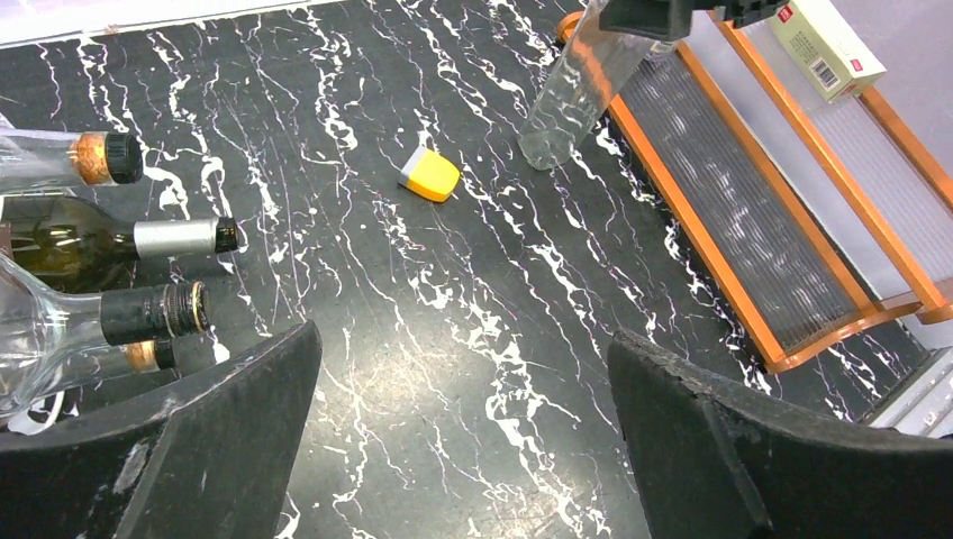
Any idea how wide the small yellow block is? ~5.4cm
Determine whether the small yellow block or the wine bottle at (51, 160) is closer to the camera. The wine bottle
